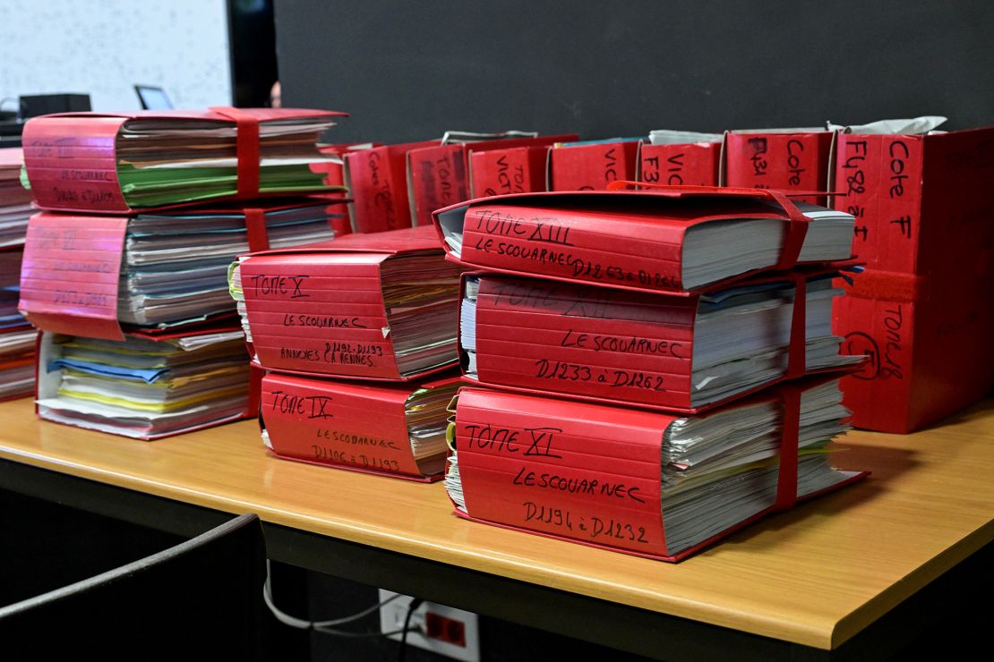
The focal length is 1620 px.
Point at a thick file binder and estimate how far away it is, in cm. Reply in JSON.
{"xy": [642, 465], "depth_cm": 132.8}
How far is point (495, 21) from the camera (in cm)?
219.5
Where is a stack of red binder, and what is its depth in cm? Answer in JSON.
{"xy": [644, 363], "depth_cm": 134.6}
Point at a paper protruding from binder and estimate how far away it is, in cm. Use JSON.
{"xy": [893, 126], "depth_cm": 173.4}
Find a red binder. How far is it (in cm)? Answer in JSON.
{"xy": [611, 234], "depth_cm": 133.3}
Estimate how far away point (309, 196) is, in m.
1.976
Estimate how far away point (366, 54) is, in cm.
239.0
